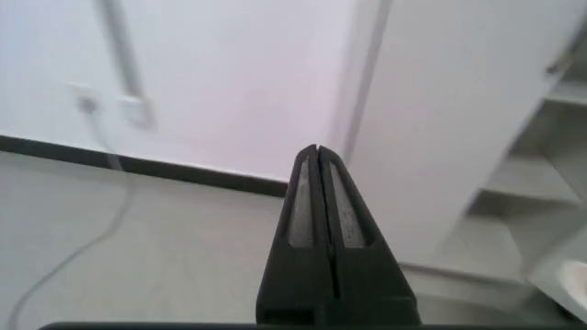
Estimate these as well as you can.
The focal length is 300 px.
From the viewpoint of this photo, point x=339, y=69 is 76.5 centimeters away.
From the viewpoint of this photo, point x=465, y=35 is 41.1 centimeters away.
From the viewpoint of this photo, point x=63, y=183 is 102.6 centimeters away.
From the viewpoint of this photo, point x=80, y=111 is 95.2 centimeters away.
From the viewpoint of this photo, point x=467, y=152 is 52.7 centimeters away.
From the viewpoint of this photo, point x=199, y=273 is 84.1 centimeters away.
